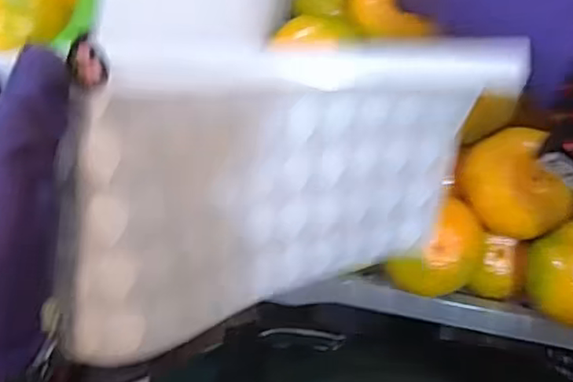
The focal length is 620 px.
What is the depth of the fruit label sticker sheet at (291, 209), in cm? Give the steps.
Opposite edges: (80, 104), (523, 87)
Actual span ≈ 22.3 cm
Span in the image = √((523 - 80)² + (104 - 87)²) = 443 px
Distance from the camera = focal length · actual span / span in the image = 620 · 22.3 / 443 = 31.2 cm
